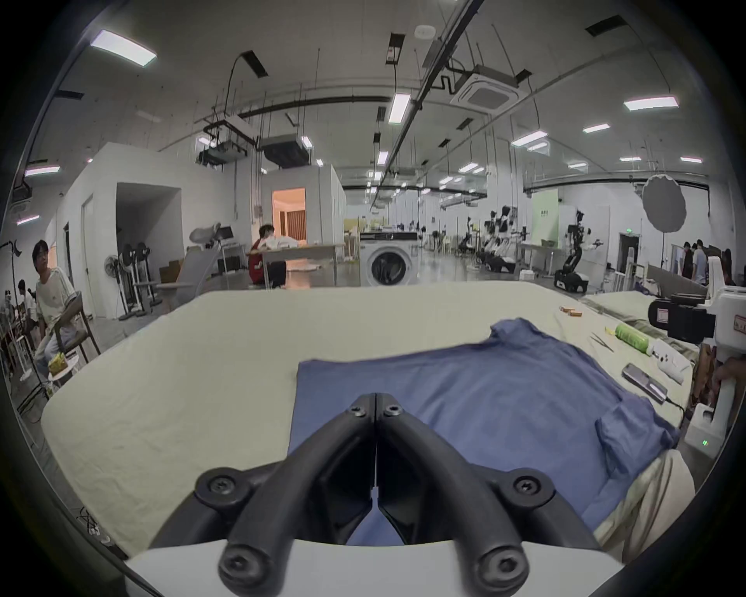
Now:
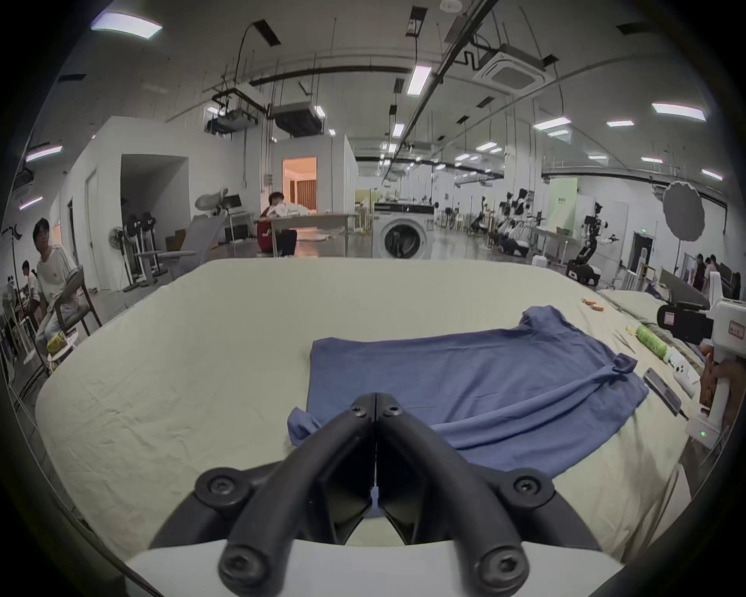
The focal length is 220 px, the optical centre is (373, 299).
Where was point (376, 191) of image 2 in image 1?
[364, 219]
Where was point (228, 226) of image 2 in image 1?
[221, 257]
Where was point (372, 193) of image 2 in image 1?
[360, 222]
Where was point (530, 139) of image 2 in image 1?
[510, 156]
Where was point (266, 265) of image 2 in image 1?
[259, 296]
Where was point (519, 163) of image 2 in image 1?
[500, 180]
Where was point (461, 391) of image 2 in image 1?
[426, 398]
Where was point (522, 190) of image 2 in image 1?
[505, 207]
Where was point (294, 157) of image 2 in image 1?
[283, 188]
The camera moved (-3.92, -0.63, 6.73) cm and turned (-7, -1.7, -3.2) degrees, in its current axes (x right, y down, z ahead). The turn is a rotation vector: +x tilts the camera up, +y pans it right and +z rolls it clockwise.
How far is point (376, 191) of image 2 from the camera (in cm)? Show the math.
Match in image 1: (364, 219)
Lens distortion: too large to triangulate
Estimated depth ≈ 724.8 cm
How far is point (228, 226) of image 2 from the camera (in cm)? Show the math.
Match in image 1: (221, 257)
Lens distortion: too large to triangulate
Estimated depth ≈ 481.2 cm
